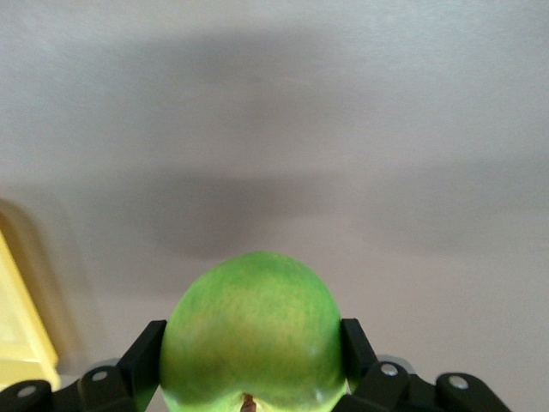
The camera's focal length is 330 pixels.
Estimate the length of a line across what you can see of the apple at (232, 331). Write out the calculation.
True size ≈ 6.8 cm
Edge pixels: (165, 331), (339, 331)
Apparent size = 339 - 165 = 174 px
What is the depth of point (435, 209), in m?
0.279
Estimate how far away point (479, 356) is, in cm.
35.0
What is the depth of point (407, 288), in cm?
32.0
